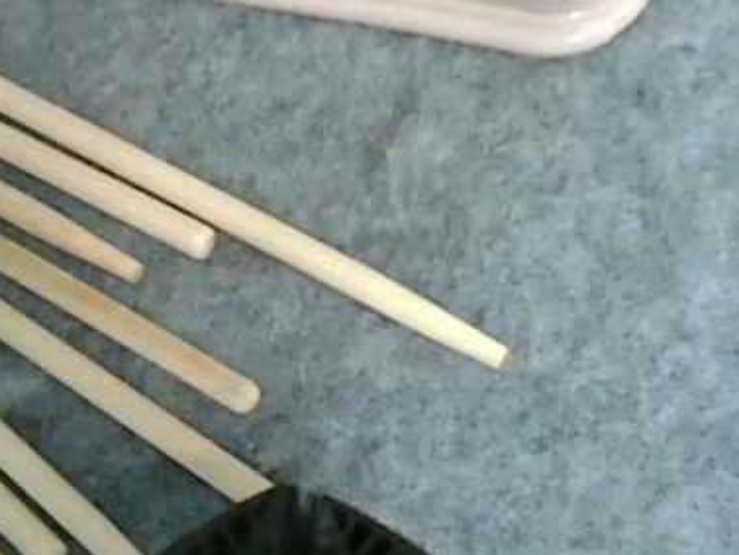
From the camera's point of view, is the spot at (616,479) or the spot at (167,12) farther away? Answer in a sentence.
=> The spot at (167,12) is the more distant one.
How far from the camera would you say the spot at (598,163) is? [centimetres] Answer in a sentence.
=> The camera is 14 centimetres from the spot at (598,163).
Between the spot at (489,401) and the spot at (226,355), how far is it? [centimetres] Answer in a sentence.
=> They're about 4 centimetres apart.
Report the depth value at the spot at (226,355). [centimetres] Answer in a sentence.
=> It's 14 centimetres away.
